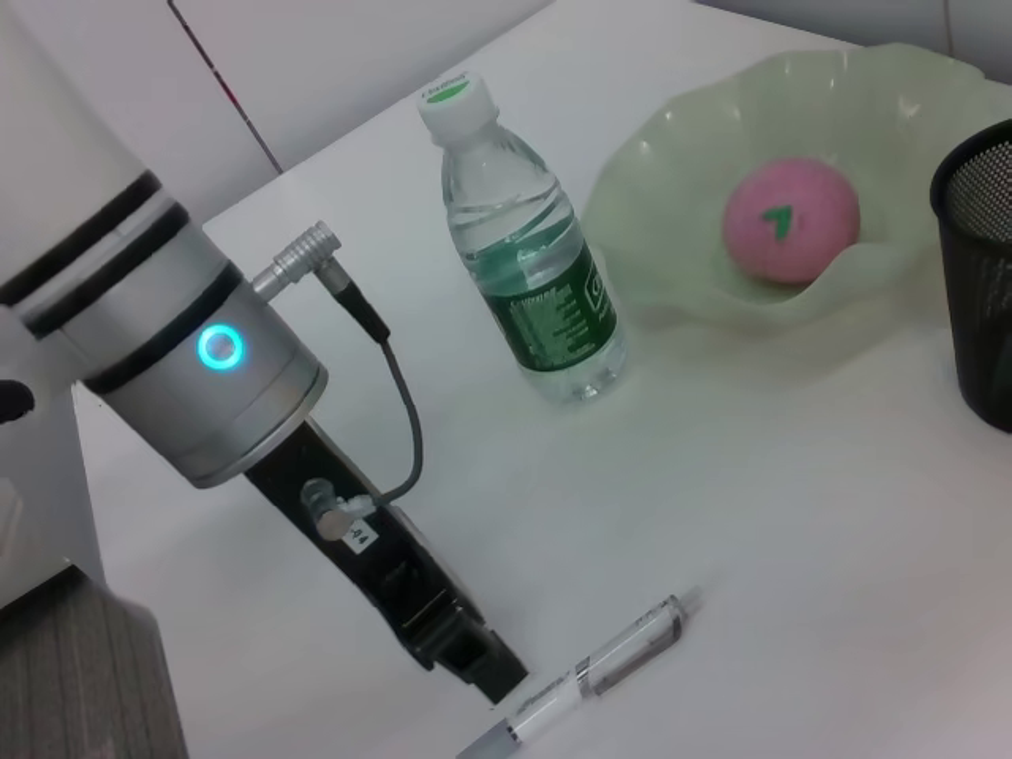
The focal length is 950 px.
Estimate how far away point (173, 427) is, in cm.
29.9
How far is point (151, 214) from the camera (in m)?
0.284
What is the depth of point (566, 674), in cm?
39.2
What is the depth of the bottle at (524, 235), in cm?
45.9
